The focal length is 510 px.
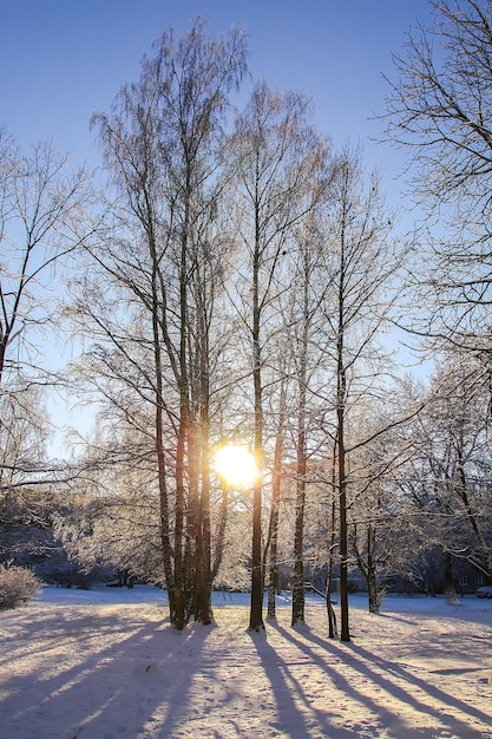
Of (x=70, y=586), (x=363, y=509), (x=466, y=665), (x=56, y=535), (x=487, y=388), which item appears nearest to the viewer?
(x=487, y=388)

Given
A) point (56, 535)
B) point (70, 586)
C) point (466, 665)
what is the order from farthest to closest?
point (70, 586) > point (56, 535) > point (466, 665)

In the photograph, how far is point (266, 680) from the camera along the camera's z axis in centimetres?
635

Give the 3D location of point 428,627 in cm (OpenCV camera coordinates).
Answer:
(586, 826, 1619)

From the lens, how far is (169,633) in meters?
10.6

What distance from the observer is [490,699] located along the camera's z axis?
5207 millimetres

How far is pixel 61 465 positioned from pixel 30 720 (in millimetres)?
3919

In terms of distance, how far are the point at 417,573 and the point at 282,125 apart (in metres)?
37.4

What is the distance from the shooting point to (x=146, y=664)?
24.1ft

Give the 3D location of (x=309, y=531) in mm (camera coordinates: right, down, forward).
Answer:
(2071, 5274, 16422)

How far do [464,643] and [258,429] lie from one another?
6289 mm

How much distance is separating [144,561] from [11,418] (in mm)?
8651

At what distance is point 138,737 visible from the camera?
4.35 meters

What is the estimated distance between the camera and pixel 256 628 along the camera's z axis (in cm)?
1134

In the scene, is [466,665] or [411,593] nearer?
[466,665]

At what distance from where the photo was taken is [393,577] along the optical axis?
4381 cm

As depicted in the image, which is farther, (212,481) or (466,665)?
(212,481)

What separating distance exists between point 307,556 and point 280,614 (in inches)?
223

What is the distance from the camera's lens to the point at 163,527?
1062 centimetres

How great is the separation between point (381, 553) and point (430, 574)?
828 inches

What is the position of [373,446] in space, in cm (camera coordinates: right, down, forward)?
(271, 165, 1076)

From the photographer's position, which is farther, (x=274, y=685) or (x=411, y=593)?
(x=411, y=593)

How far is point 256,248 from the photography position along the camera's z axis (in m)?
12.2
